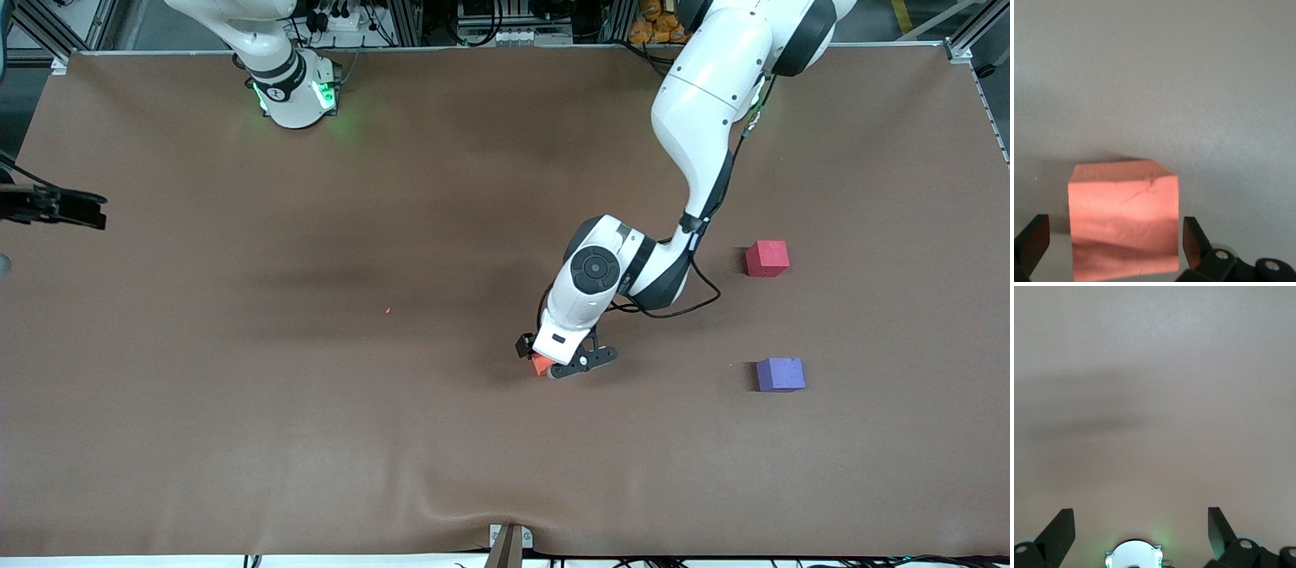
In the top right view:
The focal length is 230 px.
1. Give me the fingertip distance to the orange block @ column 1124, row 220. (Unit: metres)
0.042 m
